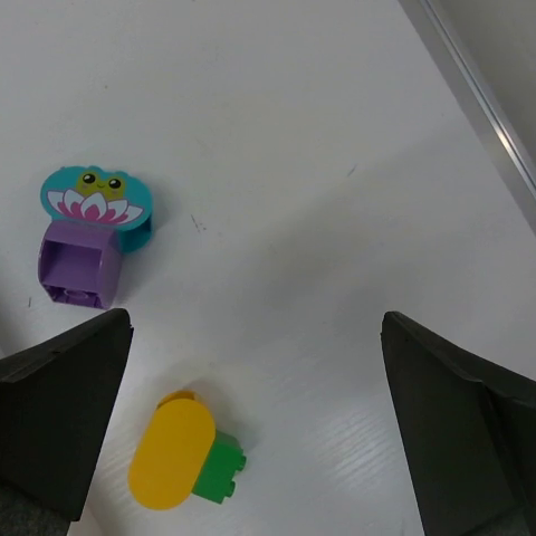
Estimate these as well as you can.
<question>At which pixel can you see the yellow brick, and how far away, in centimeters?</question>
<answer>(170, 452), 25cm</answer>
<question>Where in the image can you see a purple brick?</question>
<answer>(79, 264)</answer>
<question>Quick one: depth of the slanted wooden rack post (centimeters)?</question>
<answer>This image doesn't seem to have a slanted wooden rack post in it.</answer>
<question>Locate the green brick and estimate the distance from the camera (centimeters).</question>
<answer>(219, 469), 25cm</answer>
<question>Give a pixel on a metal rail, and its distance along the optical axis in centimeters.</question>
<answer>(529, 166), 37cm</answer>
